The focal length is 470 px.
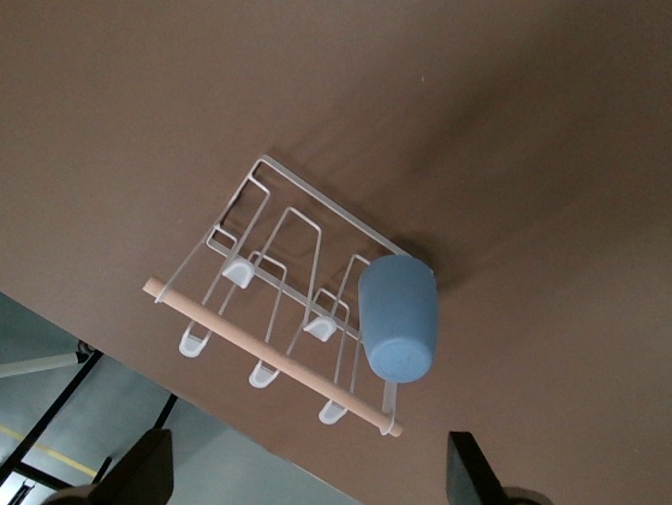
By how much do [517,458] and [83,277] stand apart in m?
0.657

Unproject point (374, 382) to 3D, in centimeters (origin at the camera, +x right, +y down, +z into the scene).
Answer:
(5.2, 17.7, 62.8)

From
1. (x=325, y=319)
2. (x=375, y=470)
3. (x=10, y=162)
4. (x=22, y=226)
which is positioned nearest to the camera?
(x=325, y=319)

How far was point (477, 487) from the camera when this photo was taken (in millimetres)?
113

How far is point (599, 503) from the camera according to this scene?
2.344ft

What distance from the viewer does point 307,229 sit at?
0.507 m

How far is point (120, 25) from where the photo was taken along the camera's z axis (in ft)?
1.363

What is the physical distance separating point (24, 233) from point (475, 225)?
20.88 inches

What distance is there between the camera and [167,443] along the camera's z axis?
0.147 meters

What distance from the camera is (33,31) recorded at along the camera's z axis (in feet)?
1.412

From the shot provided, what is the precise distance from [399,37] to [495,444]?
56.3cm

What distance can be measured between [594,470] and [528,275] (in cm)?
38.4

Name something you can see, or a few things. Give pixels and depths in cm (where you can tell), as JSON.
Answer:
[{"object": "floor", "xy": [99, 427]}, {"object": "wooden rod", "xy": [268, 355], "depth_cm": 38.1}, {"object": "rack", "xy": [279, 253], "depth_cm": 53.1}, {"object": "cup", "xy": [398, 319], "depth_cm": 38.8}]

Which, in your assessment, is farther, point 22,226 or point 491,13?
point 22,226

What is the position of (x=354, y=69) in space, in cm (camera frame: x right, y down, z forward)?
(1.6, -16.0, 40.9)

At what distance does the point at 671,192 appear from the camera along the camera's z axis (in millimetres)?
429

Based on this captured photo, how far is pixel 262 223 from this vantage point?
508mm

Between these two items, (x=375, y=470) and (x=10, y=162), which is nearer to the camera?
(x=10, y=162)
